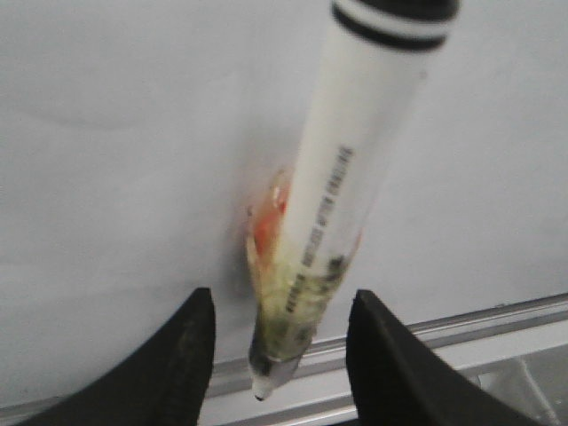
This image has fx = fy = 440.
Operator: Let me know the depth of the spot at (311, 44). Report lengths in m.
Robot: Roughly 0.081 metres.
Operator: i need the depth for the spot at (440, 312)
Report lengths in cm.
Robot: Roughly 18.6 centimetres.
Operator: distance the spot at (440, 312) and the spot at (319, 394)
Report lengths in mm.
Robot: Roughly 75 millimetres.
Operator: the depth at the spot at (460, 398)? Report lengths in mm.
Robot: Roughly 70 millimetres.
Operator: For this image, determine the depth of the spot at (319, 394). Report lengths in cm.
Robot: Roughly 21.6 centimetres.
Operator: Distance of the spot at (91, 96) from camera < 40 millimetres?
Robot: No.
